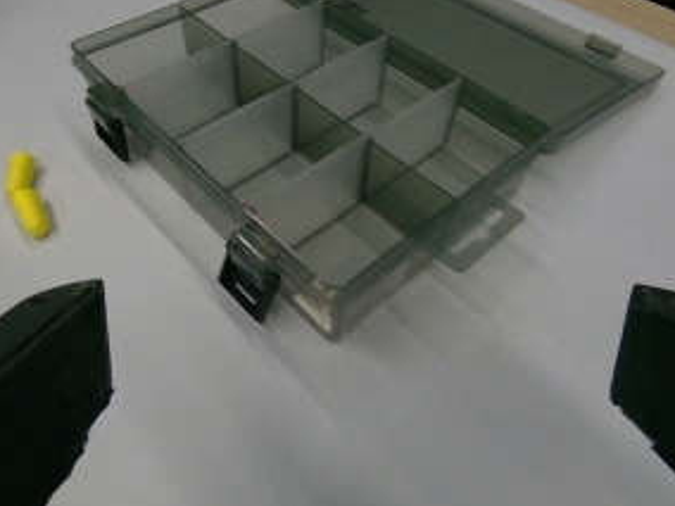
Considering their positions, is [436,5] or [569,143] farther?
[436,5]

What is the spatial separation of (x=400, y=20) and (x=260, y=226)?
229 millimetres

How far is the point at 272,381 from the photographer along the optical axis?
0.193 m

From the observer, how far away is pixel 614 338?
0.213 meters

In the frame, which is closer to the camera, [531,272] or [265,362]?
[265,362]

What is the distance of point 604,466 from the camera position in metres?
0.181

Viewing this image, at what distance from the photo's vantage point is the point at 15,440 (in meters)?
0.061

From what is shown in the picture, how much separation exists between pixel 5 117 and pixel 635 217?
0.335 m

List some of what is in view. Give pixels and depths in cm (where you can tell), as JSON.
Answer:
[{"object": "box", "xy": [329, 138]}, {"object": "earplugs", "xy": [27, 193], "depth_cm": 23.0}]

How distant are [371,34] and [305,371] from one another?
18.0cm

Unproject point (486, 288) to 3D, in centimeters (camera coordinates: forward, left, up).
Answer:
(22.5, -6.3, -1.5)

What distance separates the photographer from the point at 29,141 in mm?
268

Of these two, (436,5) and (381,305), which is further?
(436,5)

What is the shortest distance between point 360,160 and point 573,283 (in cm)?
10.7

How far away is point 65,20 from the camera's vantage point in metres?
0.344

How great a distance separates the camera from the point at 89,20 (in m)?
0.344

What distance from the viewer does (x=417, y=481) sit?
0.570ft

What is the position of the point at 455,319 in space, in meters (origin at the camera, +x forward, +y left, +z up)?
(0.214, -0.048, -0.027)
